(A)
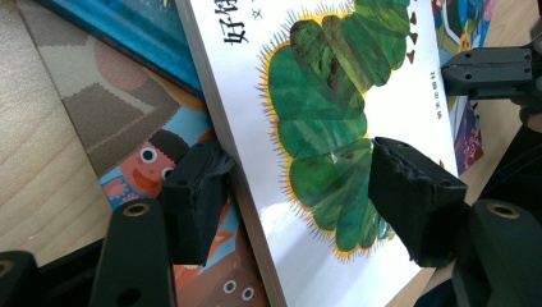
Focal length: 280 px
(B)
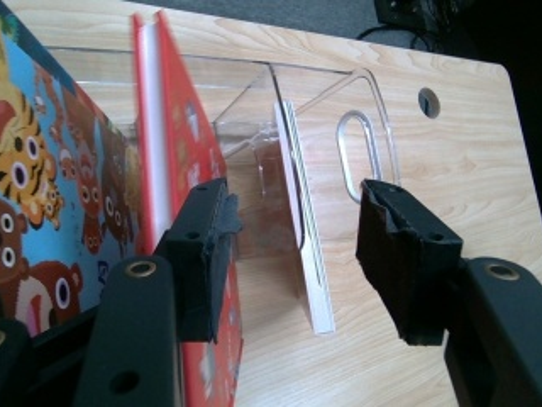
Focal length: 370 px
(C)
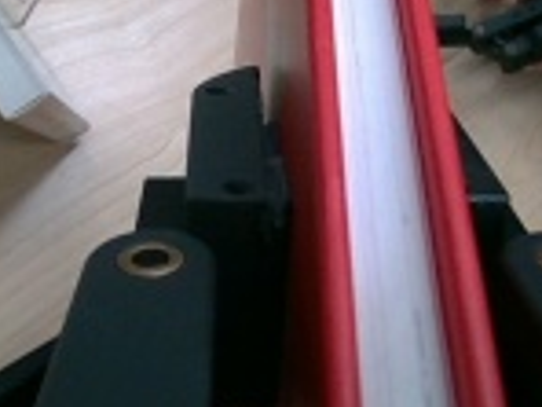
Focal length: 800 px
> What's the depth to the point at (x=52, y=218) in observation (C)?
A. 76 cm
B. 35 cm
B.
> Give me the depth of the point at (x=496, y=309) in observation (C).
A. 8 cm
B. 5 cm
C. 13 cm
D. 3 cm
A.
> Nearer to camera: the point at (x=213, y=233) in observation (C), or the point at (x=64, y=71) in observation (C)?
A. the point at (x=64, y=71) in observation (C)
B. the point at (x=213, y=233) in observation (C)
B.
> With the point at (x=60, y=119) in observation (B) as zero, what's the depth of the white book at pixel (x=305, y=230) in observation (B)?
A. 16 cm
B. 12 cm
B.
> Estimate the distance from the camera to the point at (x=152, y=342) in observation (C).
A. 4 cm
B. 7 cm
B.
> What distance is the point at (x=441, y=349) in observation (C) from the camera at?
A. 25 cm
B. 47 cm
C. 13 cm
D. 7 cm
D.
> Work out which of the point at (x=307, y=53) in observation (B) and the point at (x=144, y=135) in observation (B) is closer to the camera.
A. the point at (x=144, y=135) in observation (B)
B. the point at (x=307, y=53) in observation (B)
A.
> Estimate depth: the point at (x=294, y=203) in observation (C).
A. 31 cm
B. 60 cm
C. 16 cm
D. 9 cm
D.
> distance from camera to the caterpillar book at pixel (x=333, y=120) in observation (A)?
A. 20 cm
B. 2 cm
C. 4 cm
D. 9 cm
D.
